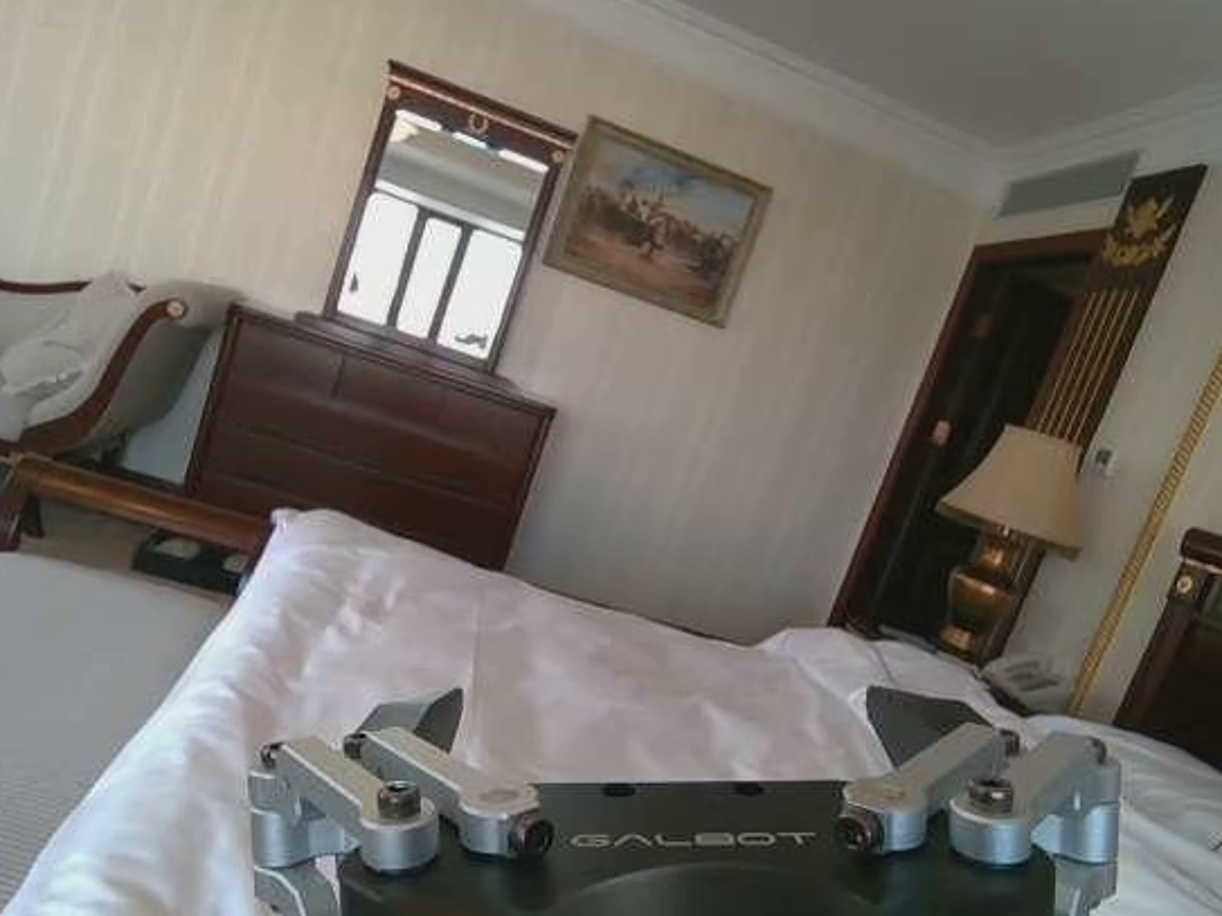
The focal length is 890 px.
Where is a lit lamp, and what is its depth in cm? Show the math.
Pixel: (1013, 503)
Endpoints: (947, 596), (1077, 449)
Apparent span = sqrt((1077 - 947)**2 + (596 - 449)**2) = 196 px
Real span ~ 57.8 cm
Depth = focal length * real span / apparent span = 890 * 57.8 / 196 = 262.5 cm
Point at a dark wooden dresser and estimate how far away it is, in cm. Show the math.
Pixel: (356, 433)
Endpoints: (209, 396), (528, 483)
Apparent span = sqrt((528 - 209)**2 + (483 - 396)**2) = 331 px
Real span ~ 113.5 cm
Depth = focal length * real span / apparent span = 890 * 113.5 / 331 = 305.2 cm
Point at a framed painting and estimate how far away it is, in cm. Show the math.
Pixel: (653, 219)
Endpoints: (563, 188), (747, 255)
Apparent span = sqrt((747 - 563)**2 + (255 - 188)**2) = 196 px
Real span ~ 80.6 cm
Depth = focal length * real span / apparent span = 890 * 80.6 / 196 = 366.0 cm
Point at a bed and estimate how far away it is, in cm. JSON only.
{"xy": [30, 696], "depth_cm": 112.9}
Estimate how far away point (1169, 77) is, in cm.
275.4
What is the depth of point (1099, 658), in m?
2.522
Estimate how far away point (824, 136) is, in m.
3.666
